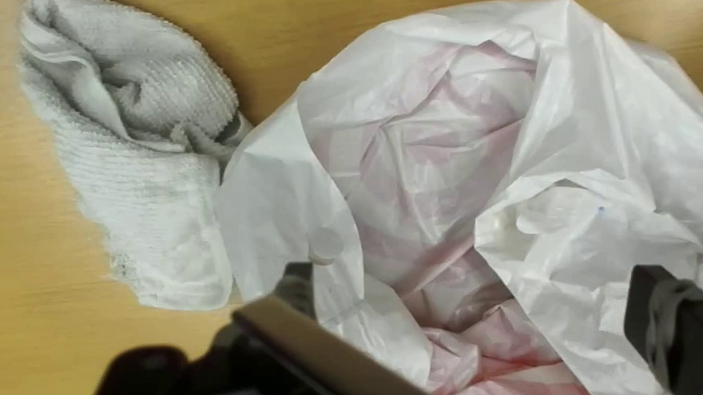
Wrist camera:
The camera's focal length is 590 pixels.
How far is the spot at pixel (450, 165) from me, looking through this camera? -> The depth is 42.1 cm.
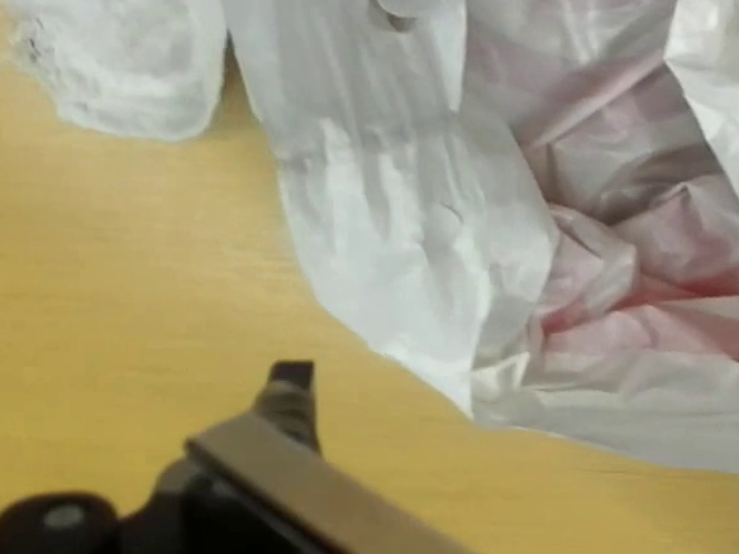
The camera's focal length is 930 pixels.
How far is the spot at pixel (260, 357) from me, looking through this camera? -> The depth is 55.7 cm.
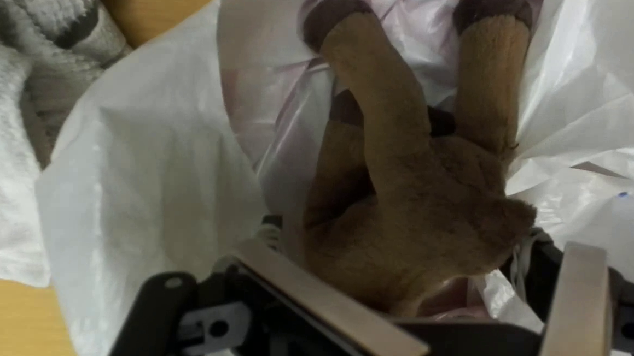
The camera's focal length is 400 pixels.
How far is the spot at pixel (183, 17) from me, looking through this camera? -> The depth is 19.5 cm.
